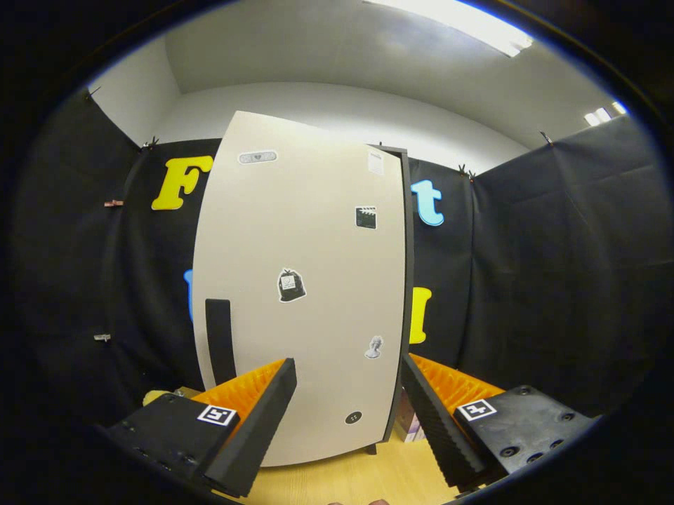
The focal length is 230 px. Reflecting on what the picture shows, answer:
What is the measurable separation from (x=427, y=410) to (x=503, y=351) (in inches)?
40.89

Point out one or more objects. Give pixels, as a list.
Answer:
- dark vertical handle (219, 340)
- wood floor (354, 481)

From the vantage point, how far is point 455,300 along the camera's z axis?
956 mm

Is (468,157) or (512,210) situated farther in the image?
(468,157)

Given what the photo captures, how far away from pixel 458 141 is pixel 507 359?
1439 mm

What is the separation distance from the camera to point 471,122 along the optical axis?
1.248 m

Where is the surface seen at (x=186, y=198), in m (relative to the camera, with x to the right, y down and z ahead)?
(-0.603, -0.255, 0.756)

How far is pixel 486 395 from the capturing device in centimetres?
7.0

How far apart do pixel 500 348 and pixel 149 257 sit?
1543 mm

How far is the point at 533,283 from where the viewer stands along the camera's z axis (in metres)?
0.676

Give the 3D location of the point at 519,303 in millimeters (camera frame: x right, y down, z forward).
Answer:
(772, 239, 728)

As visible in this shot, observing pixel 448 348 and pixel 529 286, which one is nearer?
pixel 529 286

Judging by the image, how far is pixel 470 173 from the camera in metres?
1.090

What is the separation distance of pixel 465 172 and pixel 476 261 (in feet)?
1.910

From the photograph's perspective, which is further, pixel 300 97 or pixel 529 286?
pixel 300 97

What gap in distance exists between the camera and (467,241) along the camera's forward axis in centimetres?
101.7

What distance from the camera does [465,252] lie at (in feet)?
3.304

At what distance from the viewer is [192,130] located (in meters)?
0.857
